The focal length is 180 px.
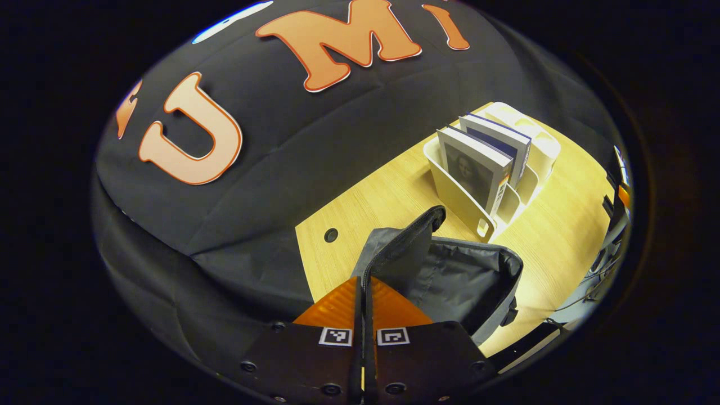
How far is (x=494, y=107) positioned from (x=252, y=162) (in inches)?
27.84

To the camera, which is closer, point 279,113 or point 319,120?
point 279,113

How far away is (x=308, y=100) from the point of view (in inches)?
13.64

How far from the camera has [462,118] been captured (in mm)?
309

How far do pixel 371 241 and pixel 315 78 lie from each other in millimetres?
490

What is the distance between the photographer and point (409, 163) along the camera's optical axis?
1.997 ft

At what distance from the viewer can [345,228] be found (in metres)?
0.584

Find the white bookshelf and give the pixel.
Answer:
[467,208]

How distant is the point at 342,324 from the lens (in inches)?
2.96

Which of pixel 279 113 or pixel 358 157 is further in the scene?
pixel 358 157

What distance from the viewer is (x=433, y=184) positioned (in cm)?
52.6

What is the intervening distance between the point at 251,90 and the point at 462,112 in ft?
2.483

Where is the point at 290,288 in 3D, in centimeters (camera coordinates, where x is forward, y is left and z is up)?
(74.5, 33.6, -46.0)

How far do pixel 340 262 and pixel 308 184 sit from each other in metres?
0.295

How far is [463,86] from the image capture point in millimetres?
454

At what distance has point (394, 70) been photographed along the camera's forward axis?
0.350 metres

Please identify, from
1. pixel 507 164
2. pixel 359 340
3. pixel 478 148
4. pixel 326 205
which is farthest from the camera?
pixel 326 205

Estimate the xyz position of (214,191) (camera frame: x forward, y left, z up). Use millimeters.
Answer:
(406, 430, 48)

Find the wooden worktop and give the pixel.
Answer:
(557, 236)

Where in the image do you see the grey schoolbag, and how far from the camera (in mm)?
(450,281), 328 mm
